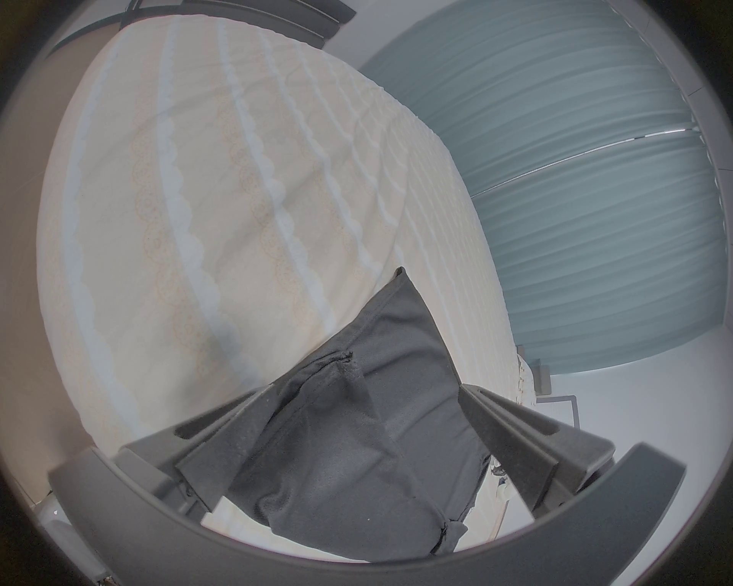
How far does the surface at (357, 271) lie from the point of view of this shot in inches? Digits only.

7.9

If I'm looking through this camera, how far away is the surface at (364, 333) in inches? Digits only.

7.0

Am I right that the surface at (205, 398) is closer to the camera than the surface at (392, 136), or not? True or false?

True.

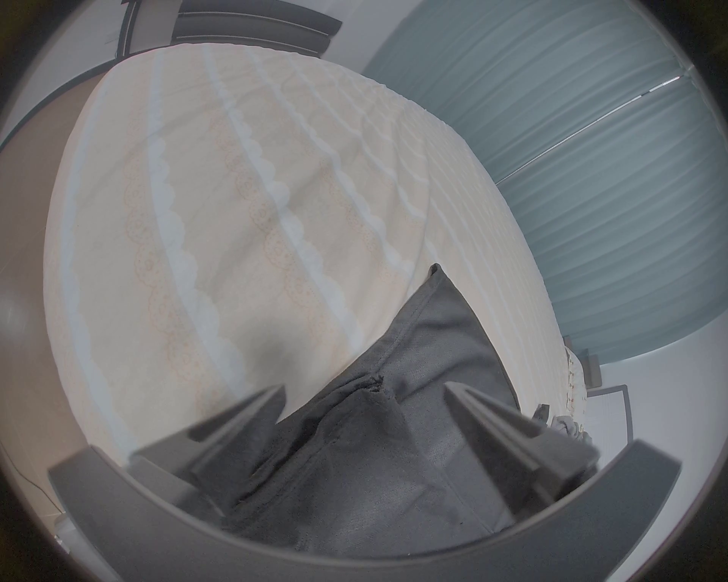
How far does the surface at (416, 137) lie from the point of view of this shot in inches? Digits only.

14.5

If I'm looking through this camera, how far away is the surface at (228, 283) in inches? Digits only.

3.9

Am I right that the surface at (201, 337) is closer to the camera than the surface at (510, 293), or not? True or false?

True.

